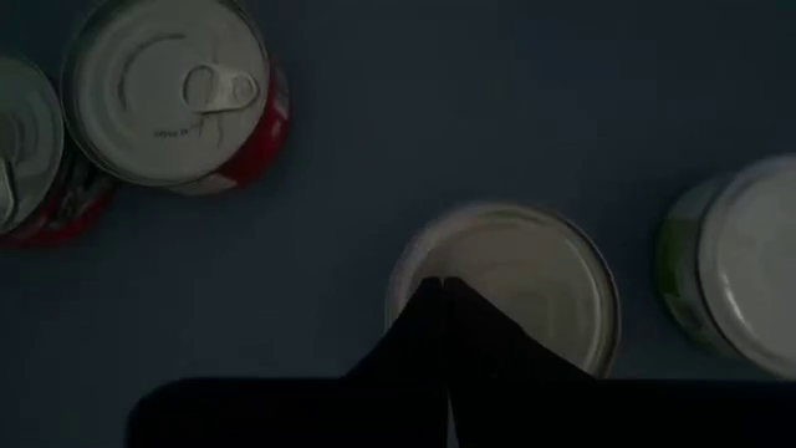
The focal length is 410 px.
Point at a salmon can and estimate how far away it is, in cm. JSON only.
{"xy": [725, 255], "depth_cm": 14.7}
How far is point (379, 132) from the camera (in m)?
0.189
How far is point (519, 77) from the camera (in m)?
0.189
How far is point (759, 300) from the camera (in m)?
0.145
